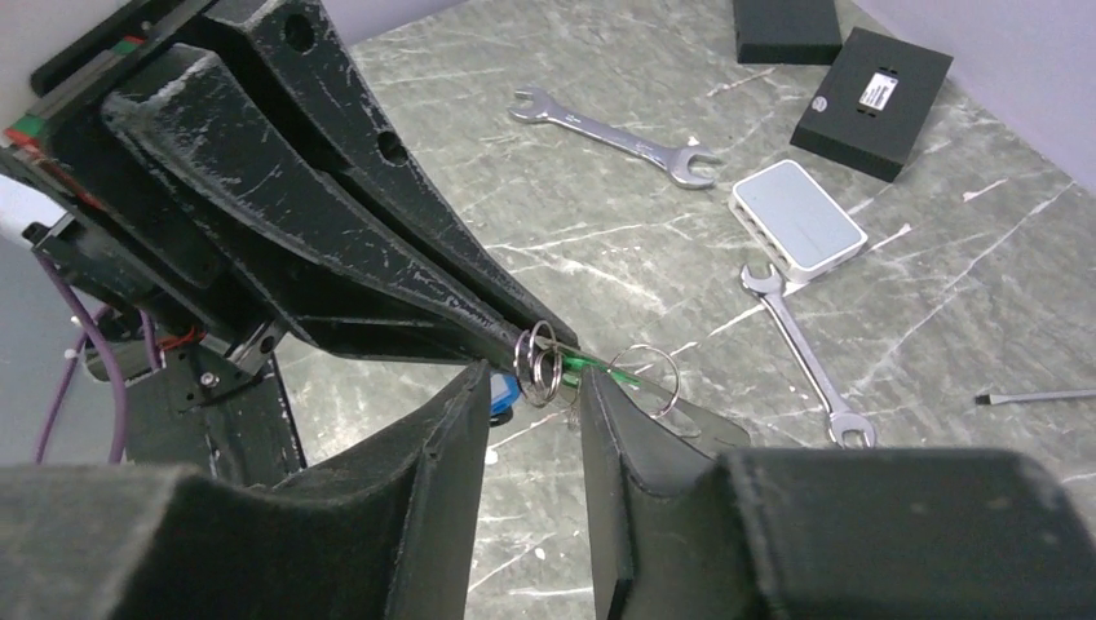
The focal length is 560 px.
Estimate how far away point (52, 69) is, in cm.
10.5
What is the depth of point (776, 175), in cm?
50.1
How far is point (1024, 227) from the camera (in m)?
0.49
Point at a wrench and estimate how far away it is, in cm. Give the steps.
Position in the image: (767, 287)
Opposite edges: (756, 277), (851, 432)
Size in the image = √((851 − 756)² + (432 − 277)²) = 182 px
Real size ≈ 14.2 cm
Depth = focal length × real size ÷ size in the image = 560 × 14.2 ÷ 182 = 43.7 cm
